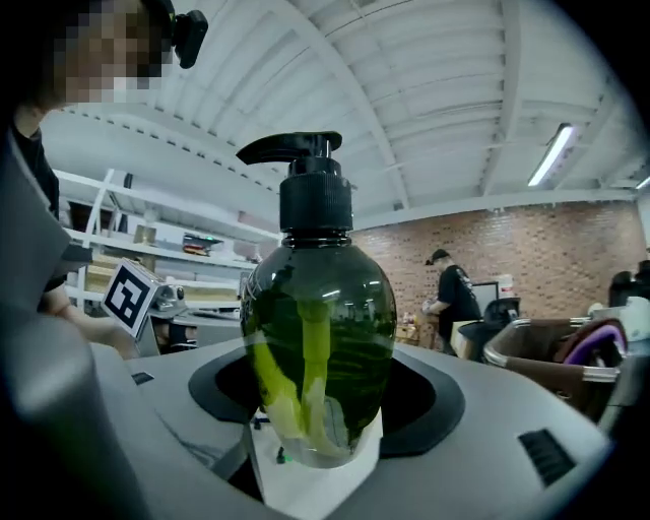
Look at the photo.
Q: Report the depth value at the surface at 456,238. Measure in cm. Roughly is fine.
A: about 259 cm
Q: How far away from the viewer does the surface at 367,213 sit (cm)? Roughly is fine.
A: about 397 cm
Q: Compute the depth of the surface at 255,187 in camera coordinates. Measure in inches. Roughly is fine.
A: about 115 in
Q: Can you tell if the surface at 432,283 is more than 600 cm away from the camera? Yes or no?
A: no
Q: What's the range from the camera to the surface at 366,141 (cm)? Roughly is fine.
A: about 186 cm
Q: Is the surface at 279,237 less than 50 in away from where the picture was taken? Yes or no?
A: no
